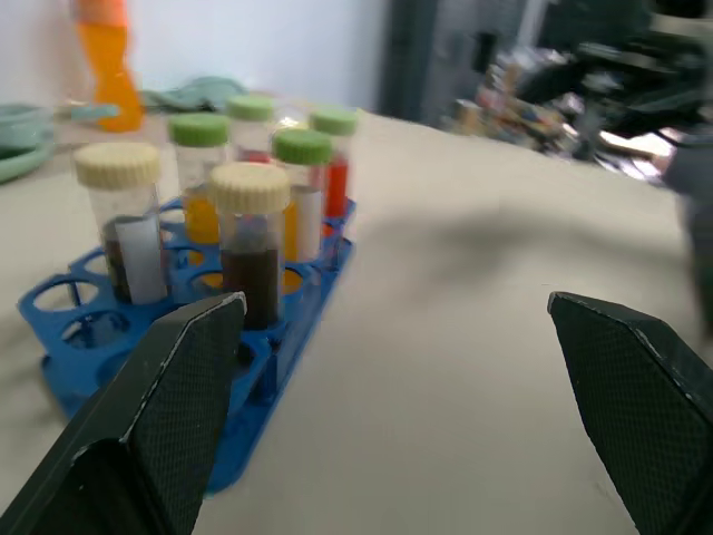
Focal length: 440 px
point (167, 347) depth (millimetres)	68
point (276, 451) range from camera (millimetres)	218
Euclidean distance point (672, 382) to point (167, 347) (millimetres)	75
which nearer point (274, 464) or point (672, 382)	point (672, 382)
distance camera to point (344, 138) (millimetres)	289
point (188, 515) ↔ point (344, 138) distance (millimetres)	254
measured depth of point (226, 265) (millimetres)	202
